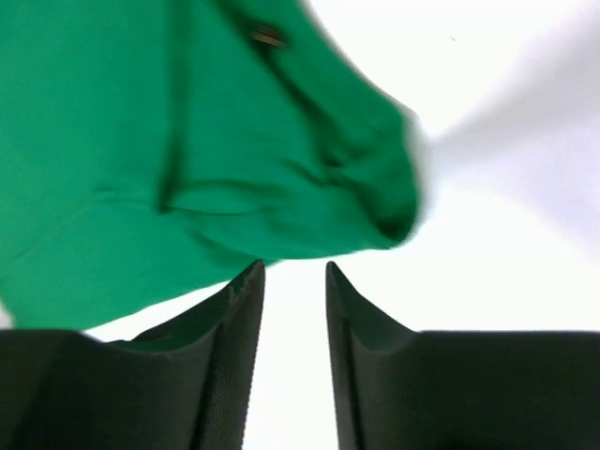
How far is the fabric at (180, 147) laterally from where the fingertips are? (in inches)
3.1 inches to the left

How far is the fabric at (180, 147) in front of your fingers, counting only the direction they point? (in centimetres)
10.9 centimetres

